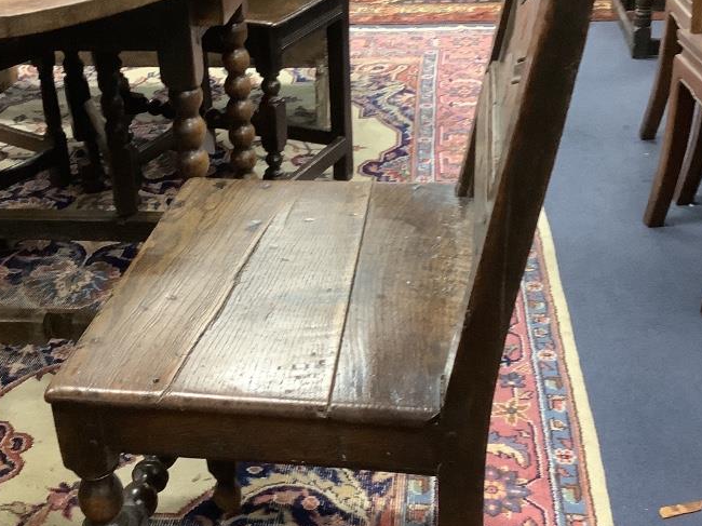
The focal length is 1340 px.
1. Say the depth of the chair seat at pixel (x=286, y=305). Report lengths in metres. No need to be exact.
1.5 meters.
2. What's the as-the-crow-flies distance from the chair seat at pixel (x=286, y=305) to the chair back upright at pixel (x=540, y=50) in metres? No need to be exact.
0.5 meters.
